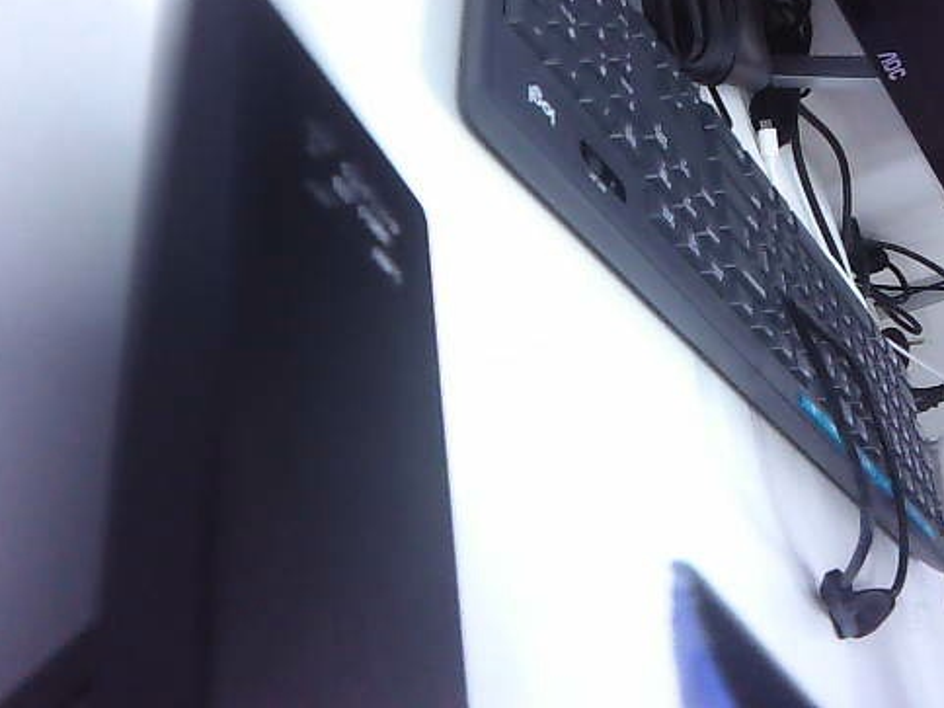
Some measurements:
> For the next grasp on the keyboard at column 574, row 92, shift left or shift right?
right
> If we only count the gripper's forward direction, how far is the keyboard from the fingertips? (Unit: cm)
20.3
